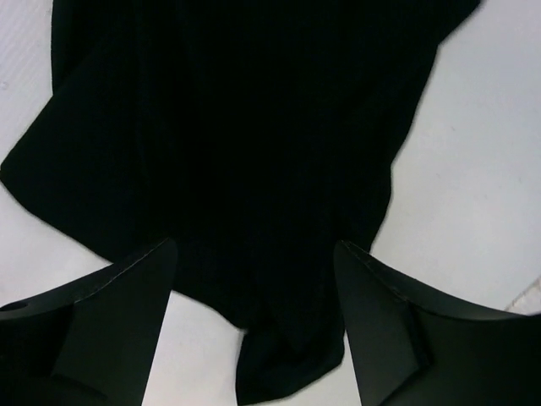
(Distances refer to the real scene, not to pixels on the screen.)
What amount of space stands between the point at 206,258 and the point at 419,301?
8.05 inches

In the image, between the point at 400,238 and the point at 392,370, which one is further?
the point at 400,238

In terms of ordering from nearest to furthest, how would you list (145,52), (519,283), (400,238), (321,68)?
(145,52) < (321,68) < (400,238) < (519,283)

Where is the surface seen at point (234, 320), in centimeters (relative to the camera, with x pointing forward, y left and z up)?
(28.5, 2.8, -9.6)

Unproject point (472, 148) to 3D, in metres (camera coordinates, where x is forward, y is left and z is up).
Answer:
(0.279, -0.176, 0.051)

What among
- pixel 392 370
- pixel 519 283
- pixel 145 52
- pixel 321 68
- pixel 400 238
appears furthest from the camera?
pixel 519 283

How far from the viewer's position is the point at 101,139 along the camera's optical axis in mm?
224

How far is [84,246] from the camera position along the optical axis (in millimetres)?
246

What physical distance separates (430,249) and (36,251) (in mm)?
327

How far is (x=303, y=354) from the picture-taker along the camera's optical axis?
295mm

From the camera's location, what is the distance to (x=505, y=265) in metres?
0.323

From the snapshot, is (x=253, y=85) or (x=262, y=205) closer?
(x=253, y=85)

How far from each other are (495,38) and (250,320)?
0.301 metres

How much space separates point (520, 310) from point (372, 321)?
351 mm

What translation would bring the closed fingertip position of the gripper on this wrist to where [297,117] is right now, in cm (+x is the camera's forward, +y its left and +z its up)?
(8.8, -2.7, 8.3)

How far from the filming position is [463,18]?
24.2 cm

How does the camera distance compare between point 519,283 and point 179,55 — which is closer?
point 179,55

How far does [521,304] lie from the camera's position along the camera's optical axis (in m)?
0.342

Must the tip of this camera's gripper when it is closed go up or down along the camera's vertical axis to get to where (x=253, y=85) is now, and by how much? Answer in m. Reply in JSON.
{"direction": "up", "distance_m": 0.102}

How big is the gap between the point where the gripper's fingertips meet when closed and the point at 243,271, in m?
0.127

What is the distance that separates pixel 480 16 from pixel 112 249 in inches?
13.01

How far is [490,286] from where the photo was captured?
32.8 cm

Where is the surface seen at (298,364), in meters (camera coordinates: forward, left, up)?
(0.295, -0.029, -0.139)

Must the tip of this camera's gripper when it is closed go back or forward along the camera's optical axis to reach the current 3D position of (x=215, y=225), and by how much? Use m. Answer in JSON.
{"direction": "forward", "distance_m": 0.107}

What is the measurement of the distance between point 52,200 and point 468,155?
330 millimetres

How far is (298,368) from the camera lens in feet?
0.968

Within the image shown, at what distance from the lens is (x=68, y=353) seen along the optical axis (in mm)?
71
